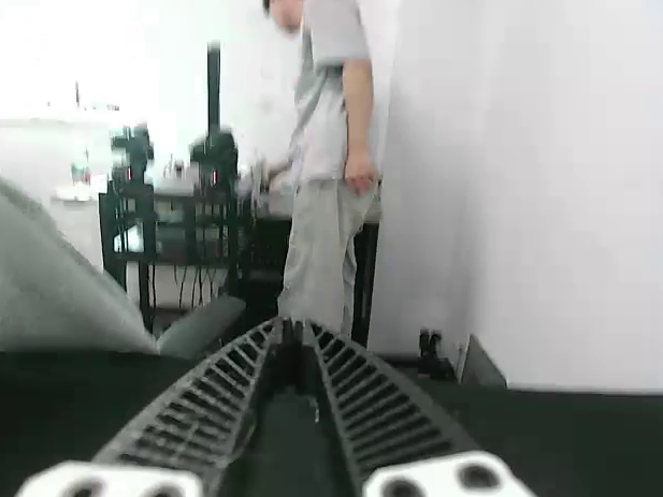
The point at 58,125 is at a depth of 2.25 m.
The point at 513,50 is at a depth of 1.33 m.
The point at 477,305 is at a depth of 1.59 m.
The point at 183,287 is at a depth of 2.17 m.
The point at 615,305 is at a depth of 0.92 m.
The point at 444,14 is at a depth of 1.68 m.
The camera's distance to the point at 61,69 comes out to 2.17 m.
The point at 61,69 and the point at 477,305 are 2.04 m apart.
